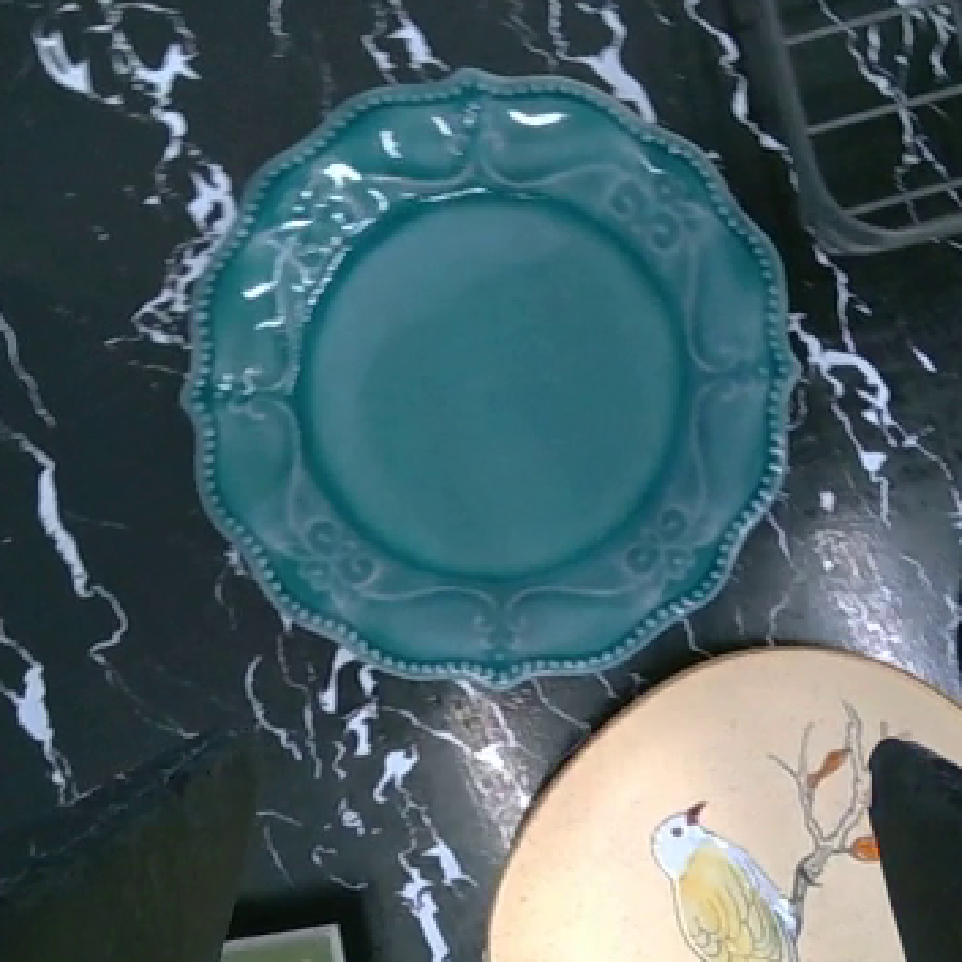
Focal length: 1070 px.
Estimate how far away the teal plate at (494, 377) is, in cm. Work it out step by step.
Real span: about 19.9 cm
Edge pixels: (453, 675), (527, 80)
Apparent span = sqrt((527 - 453)^2 + (675 - 80)^2) = 600 px
Depth = focal length * real span / apparent span = 1070 * 19.9 / 600 = 35.5 cm
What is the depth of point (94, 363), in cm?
38.4
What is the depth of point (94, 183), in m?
0.381
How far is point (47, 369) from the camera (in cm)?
38.5
